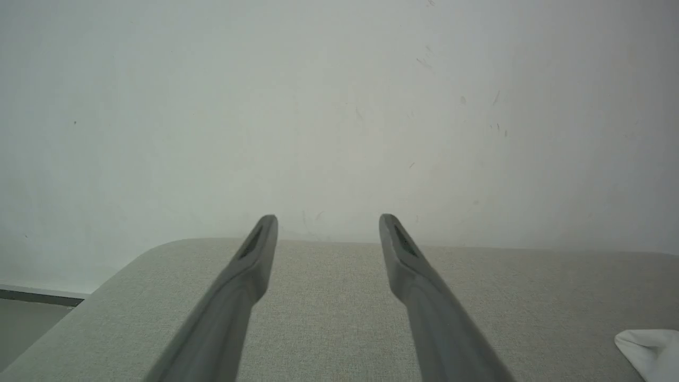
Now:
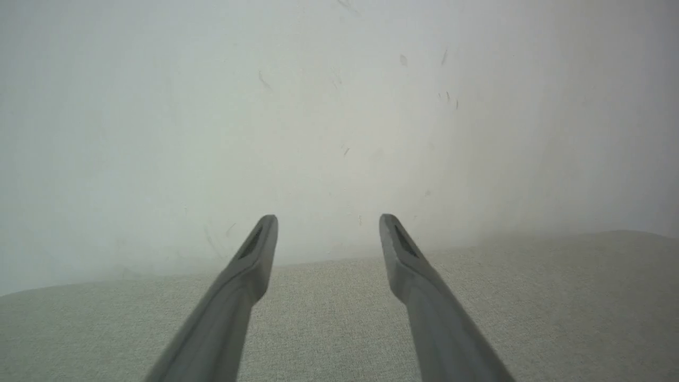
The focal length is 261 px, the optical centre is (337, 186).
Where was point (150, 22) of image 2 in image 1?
[291, 72]
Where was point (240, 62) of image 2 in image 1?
[344, 99]
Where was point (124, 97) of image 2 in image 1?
[267, 118]
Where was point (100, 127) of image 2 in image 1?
[249, 136]
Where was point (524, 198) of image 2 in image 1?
[566, 217]
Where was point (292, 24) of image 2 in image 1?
[382, 74]
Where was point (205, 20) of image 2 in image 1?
[325, 72]
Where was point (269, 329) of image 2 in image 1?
[357, 272]
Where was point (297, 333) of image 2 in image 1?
[375, 276]
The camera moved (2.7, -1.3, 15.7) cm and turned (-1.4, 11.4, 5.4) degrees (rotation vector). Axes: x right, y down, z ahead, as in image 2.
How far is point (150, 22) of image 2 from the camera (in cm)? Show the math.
Match in image 1: (291, 72)
Lens distortion: too large to triangulate
Depth by eye ~ 31.6 cm
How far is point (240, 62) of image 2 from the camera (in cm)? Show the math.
Match in image 1: (344, 99)
Lens distortion: small
With the camera's turn undone = (344, 99) rotated by (1.4, -11.4, -5.4) degrees = (283, 92)
Parallax in x = 283 - 240 = 43 px
Pixels from centre = 283 - 337 = -54 px
Depth = (focal length * move right - pixels from centre * move ahead) / parallax = (261 * 2.7 - (-54) * 15.7) / 43 = (704.7 - (-847.8)) / 43 = 1552.5 / 43 = 36.1 cm
